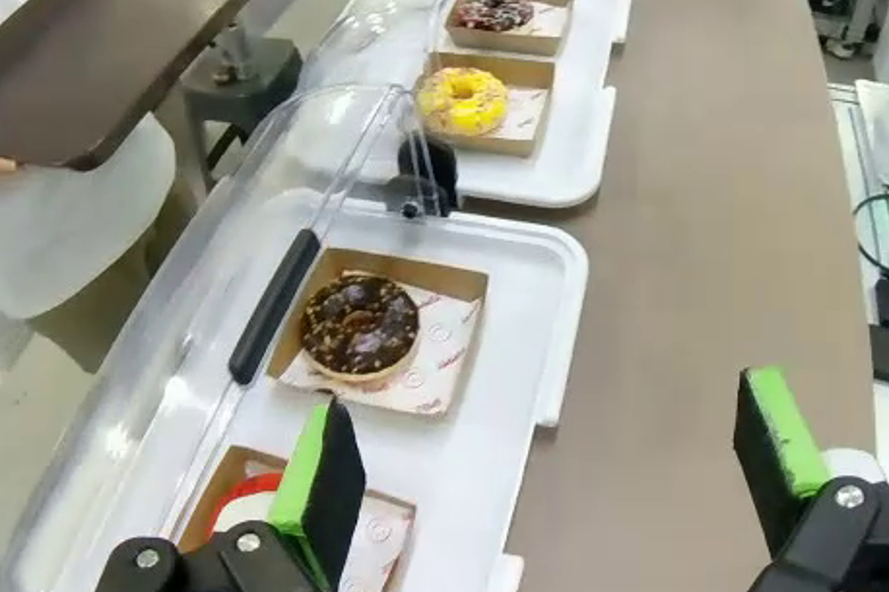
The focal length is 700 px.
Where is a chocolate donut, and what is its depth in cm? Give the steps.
Position in the image: (360, 325)
Edge pixels: (301, 324), (418, 324)
Span in the image = 418 - 301 = 117 px
Actual span ≈ 8.9 cm
Depth = focal length * actual span / span in the image = 700 * 8.9 / 117 = 53.2 cm
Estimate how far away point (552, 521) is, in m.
0.44
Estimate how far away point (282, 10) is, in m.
2.31
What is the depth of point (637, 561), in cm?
42.0
